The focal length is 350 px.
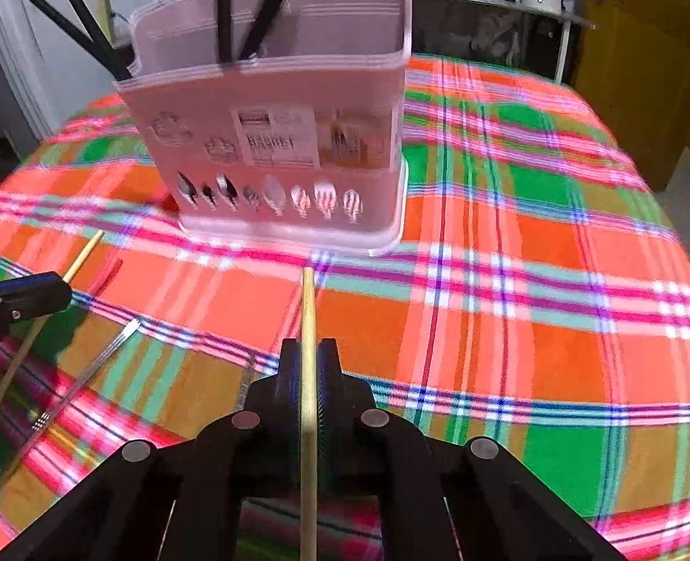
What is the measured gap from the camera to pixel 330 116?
0.436ft

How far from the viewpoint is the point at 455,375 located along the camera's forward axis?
5.88 inches

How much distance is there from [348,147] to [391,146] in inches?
0.73

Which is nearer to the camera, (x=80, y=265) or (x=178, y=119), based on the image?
(x=178, y=119)

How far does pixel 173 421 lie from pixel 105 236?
15.4 centimetres

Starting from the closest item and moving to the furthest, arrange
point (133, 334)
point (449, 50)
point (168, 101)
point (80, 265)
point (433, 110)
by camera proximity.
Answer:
point (168, 101), point (133, 334), point (80, 265), point (433, 110), point (449, 50)

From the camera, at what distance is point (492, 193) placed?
21.8 cm

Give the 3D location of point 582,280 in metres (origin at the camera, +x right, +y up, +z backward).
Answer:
(0.140, -0.002, -0.173)

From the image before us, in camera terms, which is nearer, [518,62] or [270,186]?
[270,186]

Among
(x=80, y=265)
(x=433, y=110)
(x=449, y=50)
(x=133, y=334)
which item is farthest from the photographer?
(x=449, y=50)

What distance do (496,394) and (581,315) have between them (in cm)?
7.1

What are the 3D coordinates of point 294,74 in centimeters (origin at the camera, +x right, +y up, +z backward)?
(-1.7, 7.8, -11.7)

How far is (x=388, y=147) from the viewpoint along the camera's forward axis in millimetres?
144

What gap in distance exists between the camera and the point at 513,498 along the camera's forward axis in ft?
0.18

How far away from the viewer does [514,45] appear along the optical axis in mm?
1113

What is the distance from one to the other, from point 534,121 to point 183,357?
0.34 meters

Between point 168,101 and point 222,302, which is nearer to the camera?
point 168,101

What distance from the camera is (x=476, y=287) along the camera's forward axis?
17.6cm

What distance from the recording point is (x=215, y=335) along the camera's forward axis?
0.549ft

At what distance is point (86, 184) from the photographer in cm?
25.4

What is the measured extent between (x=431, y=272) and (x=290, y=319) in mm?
78

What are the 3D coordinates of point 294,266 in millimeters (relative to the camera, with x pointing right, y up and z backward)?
(-27, 8, -191)

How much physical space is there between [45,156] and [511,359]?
0.52 metres
